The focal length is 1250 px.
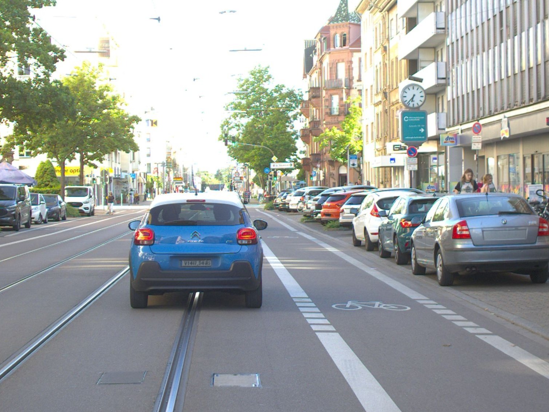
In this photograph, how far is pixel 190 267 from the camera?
49.5ft

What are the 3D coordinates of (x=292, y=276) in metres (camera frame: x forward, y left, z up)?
(22.00, -0.32, -1.24)

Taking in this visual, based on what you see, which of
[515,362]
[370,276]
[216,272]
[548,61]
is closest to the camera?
[515,362]

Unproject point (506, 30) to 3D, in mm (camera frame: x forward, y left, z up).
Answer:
(56686, -10440, 7827)

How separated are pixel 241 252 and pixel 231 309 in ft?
3.75

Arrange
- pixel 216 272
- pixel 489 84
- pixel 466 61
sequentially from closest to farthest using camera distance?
pixel 216 272 < pixel 489 84 < pixel 466 61

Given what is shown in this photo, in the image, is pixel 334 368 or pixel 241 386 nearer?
pixel 241 386

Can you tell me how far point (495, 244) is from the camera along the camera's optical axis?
1906cm

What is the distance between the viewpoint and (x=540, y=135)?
52743 millimetres

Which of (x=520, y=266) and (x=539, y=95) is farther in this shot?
(x=539, y=95)

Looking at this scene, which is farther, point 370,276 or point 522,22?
point 522,22

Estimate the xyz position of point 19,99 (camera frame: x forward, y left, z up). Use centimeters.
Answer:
(4745, 971, 403)

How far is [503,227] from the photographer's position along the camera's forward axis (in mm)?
19105

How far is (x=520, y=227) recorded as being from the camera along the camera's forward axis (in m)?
19.1

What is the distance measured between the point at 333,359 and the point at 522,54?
142 feet

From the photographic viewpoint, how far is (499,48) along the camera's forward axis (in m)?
57.9

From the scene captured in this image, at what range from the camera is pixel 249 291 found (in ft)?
49.8

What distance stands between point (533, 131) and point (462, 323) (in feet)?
116

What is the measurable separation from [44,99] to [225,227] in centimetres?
3356

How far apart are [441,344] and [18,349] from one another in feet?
13.9

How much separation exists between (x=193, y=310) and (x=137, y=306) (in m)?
1.14

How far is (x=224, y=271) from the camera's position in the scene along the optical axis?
49.5ft

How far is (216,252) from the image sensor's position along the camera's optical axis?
15137 millimetres
